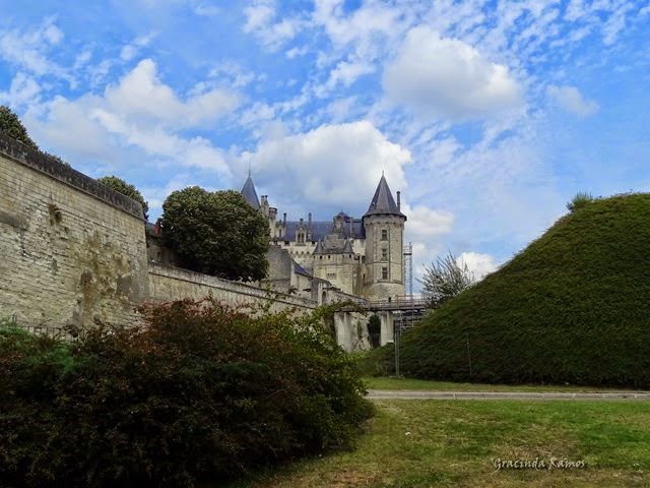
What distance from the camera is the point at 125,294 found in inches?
779

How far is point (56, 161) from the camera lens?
17.4 metres

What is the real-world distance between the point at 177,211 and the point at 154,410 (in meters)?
38.0

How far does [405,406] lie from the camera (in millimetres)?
11859

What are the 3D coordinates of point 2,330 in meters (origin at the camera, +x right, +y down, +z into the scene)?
(-4.89, 1.32, 9.27)

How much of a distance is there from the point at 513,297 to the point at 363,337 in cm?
3597

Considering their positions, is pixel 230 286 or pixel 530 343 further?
pixel 230 286

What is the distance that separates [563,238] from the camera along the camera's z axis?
2342 cm

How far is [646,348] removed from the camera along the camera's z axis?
1794 centimetres

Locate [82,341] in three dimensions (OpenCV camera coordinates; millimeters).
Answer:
(-3157, 1264, 7965)

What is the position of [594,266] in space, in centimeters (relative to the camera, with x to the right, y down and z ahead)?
(937, 79, 2125)

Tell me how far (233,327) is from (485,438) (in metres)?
3.93

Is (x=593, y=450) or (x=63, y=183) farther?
(x=63, y=183)

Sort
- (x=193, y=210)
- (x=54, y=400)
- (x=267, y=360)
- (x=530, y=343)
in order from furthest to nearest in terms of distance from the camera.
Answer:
(x=193, y=210)
(x=530, y=343)
(x=267, y=360)
(x=54, y=400)

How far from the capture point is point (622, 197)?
24688mm

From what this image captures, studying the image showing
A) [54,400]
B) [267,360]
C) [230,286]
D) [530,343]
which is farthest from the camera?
[230,286]

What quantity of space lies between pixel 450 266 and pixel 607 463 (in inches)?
1532

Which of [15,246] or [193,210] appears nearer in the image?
[15,246]

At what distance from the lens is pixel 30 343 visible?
8.21 m

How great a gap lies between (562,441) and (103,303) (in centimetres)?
1411

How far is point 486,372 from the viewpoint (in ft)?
63.5

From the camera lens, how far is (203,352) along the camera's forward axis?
809 cm

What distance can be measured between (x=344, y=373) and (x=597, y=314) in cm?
1246
